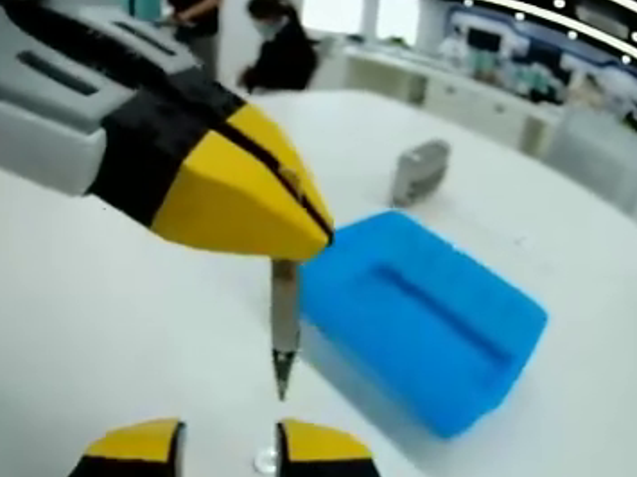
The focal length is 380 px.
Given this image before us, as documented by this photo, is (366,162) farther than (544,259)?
Yes

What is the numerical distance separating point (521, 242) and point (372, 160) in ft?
0.886

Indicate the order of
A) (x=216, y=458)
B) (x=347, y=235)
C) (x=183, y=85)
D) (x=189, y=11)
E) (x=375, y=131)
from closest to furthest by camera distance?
(x=183, y=85), (x=216, y=458), (x=347, y=235), (x=375, y=131), (x=189, y=11)

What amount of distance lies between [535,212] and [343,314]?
49.4cm

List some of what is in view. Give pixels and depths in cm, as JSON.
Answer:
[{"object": "tweezers", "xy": [279, 325], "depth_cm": 12.6}]

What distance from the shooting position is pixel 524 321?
25.7 centimetres

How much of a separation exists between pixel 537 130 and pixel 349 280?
2.740 m

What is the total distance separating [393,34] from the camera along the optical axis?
5.190 meters

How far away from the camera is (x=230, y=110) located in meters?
0.106

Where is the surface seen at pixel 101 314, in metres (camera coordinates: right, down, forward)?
(-0.154, 0.057, 0.235)

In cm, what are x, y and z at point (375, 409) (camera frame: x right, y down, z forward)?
(4.1, 10.7, 22.1)

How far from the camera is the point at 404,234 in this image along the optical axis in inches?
12.95

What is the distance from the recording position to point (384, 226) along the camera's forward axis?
1.084ft

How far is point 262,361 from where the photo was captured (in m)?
0.237

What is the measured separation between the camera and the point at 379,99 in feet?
3.583

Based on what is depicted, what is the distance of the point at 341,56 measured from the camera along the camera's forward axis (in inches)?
109.28

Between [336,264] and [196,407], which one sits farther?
[336,264]

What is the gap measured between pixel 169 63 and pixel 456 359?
10.62 inches
